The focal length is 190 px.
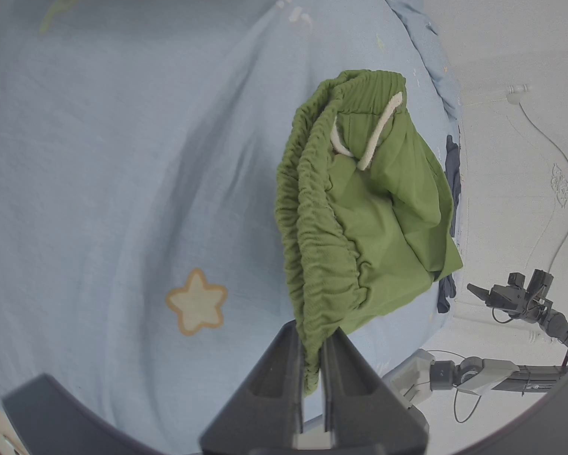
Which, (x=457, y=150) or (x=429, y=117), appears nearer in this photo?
(x=429, y=117)

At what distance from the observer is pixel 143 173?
0.084 meters

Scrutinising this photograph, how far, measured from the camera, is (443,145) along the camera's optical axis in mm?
479

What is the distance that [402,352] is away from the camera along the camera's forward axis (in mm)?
310

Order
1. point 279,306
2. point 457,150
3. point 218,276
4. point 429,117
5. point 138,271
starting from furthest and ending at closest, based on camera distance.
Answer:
point 457,150, point 429,117, point 279,306, point 218,276, point 138,271

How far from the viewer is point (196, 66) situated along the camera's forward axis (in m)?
0.090

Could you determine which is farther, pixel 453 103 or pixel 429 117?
pixel 453 103

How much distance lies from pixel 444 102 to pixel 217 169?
94.9 cm

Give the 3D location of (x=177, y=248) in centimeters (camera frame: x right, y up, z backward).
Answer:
(-5.6, -1.1, -9.6)

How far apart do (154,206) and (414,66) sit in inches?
24.68

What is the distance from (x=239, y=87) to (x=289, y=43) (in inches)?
2.97

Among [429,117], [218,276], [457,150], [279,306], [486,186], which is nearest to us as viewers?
[218,276]

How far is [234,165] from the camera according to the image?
11.2 cm

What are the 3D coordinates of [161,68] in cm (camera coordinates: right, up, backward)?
(-7.2, 8.7, -8.0)

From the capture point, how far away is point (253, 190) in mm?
120

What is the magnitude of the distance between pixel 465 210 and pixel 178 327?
1.172 m

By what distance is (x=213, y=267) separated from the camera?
0.107 meters

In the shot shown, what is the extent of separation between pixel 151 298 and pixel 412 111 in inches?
18.46

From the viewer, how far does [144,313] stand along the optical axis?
0.085 m

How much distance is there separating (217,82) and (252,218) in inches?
3.46

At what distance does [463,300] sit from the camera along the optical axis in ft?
2.101

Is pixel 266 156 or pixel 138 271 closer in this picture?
pixel 138 271

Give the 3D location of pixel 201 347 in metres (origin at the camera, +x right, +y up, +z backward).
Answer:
(-0.051, -0.071, -0.102)
